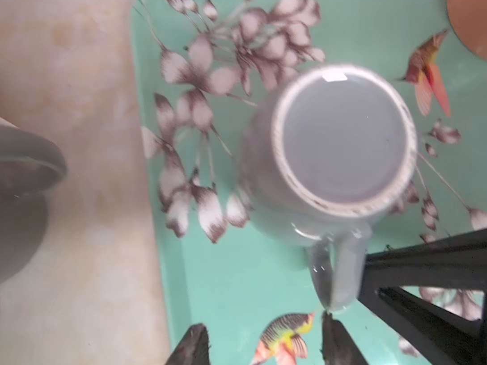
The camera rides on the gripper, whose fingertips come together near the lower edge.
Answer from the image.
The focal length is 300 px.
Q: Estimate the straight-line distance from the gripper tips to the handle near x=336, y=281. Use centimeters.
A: approx. 5.4cm
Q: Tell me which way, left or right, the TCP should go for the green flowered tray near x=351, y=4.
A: right
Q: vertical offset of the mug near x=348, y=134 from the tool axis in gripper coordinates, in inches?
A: 2.0in up
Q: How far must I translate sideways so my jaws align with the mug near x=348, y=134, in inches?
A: 1.3in to the right
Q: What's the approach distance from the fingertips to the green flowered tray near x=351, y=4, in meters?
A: approx. 0.199m
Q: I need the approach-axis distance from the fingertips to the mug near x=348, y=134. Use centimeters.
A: approx. 4.2cm
